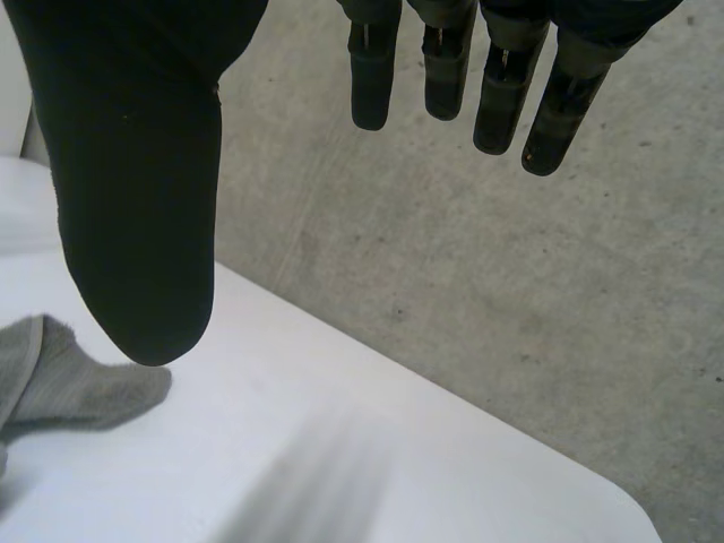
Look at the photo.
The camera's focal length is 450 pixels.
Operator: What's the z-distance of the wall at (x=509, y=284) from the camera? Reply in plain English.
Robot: The distance from the camera to the wall at (x=509, y=284) comes out to 26.2 inches.
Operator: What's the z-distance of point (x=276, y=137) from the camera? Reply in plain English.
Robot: The distance from the camera to point (x=276, y=137) comes out to 28.4 inches.
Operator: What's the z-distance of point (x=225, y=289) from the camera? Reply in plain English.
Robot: The distance from the camera to point (x=225, y=289) comes out to 27.9 inches.
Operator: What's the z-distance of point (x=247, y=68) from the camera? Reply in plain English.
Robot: The distance from the camera to point (x=247, y=68) comes out to 28.1 inches.
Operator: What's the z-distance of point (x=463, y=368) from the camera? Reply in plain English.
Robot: The distance from the camera to point (x=463, y=368) comes out to 27.7 inches.
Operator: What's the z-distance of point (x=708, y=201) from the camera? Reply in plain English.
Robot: The distance from the camera to point (x=708, y=201) comes out to 22.9 inches.
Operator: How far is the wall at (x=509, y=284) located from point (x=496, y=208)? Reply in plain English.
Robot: The actual distance between the wall at (x=509, y=284) and point (x=496, y=208) is close to 4.5 inches.
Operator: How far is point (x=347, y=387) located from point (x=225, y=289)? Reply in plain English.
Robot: The distance from point (x=347, y=387) to point (x=225, y=289) is 10.1 inches.
